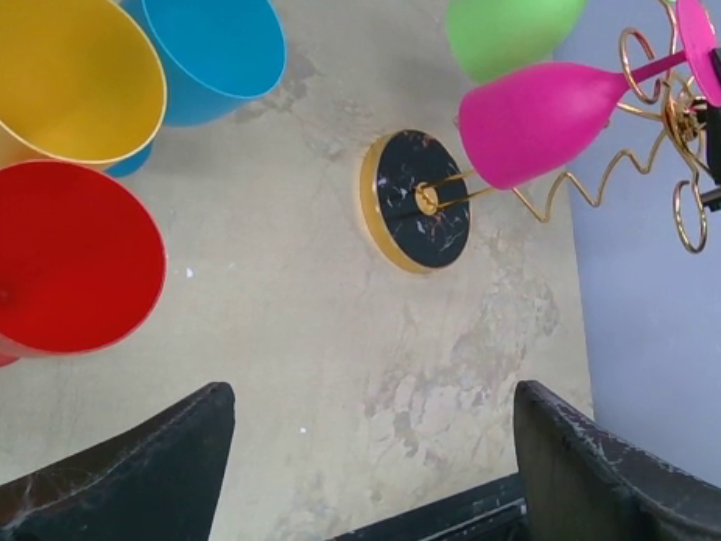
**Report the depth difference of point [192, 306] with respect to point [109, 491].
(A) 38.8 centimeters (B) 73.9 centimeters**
(A)

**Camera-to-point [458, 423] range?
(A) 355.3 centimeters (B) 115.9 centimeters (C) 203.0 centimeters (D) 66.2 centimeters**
(D)

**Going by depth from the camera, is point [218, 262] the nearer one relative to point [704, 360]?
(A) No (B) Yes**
(B)

